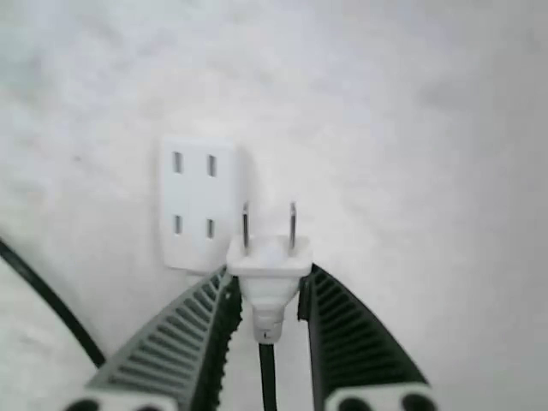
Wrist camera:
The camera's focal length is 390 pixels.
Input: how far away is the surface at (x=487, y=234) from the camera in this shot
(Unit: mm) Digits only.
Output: 146
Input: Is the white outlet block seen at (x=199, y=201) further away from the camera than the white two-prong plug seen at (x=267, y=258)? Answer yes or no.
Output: yes
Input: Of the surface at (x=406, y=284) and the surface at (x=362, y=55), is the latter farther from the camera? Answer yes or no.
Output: no
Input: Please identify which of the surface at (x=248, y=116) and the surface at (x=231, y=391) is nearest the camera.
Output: surface at (x=248, y=116)
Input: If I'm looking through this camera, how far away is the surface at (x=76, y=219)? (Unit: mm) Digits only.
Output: 164
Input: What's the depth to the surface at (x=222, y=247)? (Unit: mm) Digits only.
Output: 160
